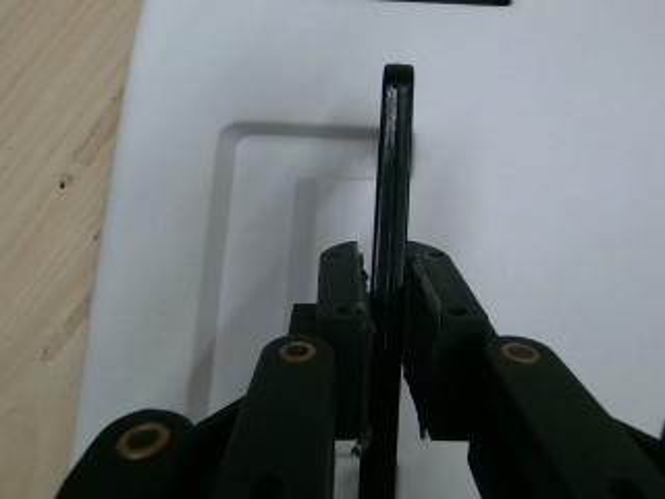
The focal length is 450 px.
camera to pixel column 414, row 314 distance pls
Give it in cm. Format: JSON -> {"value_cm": 9}
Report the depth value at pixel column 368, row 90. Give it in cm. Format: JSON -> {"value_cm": 14}
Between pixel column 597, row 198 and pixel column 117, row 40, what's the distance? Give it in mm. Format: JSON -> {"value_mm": 180}
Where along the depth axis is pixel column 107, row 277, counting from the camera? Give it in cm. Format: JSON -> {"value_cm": 13}
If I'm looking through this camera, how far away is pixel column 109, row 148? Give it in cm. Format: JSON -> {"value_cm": 17}
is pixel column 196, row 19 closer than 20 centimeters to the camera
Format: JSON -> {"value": true}
